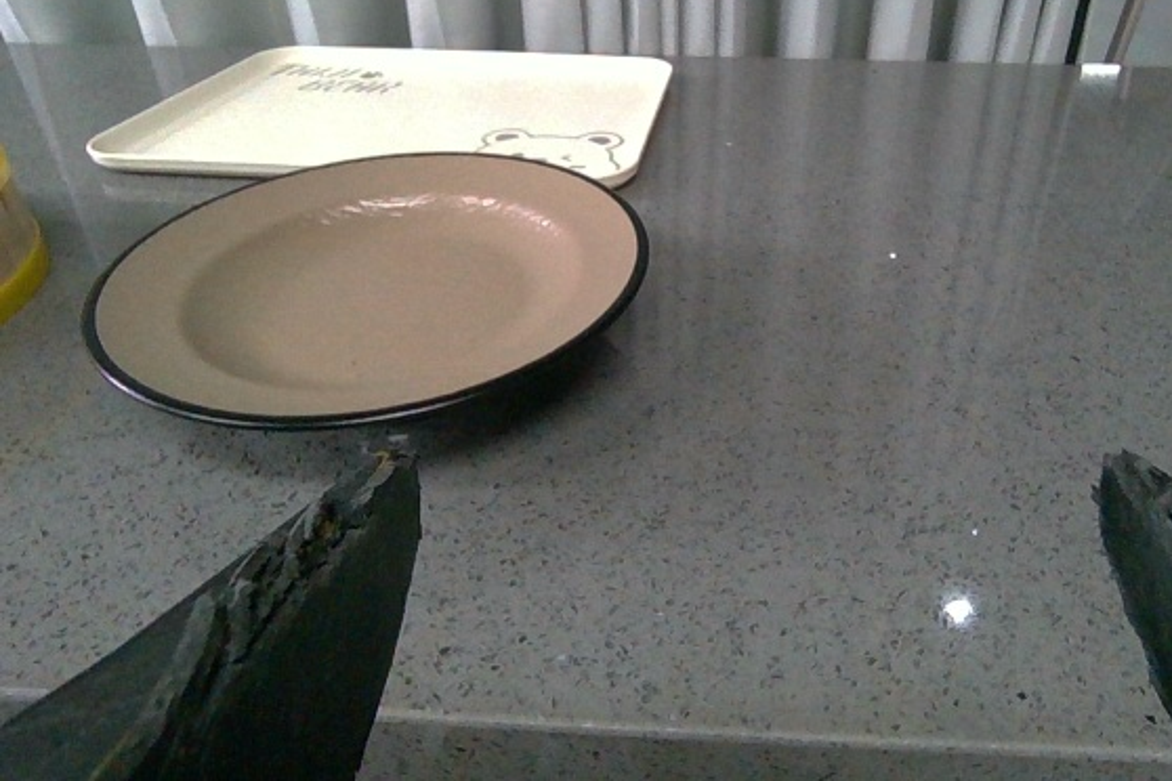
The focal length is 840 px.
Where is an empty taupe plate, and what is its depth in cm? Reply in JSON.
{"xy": [360, 278], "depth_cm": 39.8}
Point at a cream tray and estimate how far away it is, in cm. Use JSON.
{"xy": [316, 110], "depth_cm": 65.8}
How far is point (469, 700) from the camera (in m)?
0.23
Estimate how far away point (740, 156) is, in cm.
59.2
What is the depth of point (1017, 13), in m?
0.77
